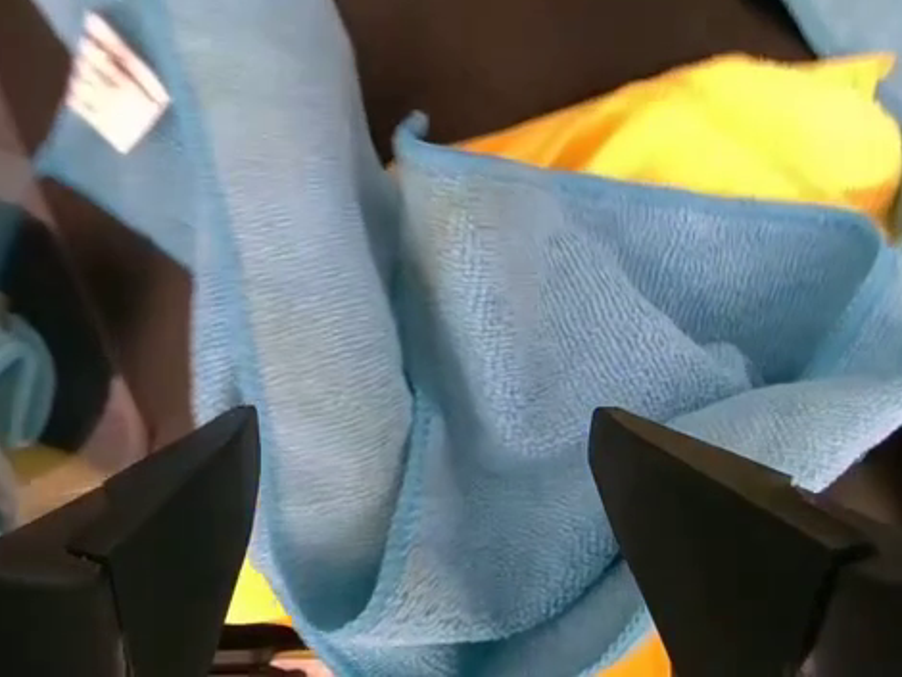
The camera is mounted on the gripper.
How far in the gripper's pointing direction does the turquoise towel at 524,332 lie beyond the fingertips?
0.047 metres

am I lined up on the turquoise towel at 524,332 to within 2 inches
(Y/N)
Y

